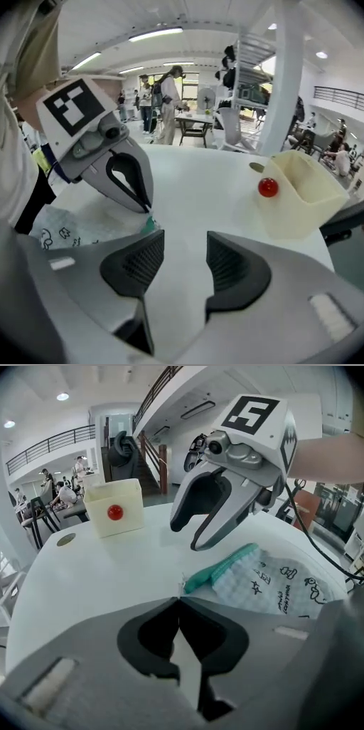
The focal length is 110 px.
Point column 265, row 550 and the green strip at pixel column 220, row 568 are 13.0 centimeters apart.
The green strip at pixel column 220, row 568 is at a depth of 13.2 centimeters.
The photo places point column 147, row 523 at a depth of 25.3 centimeters.
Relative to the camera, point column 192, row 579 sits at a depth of 12.3 centimeters.
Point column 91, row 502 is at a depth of 14.9 centimeters.
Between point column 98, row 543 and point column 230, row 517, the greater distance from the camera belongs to point column 98, row 543.
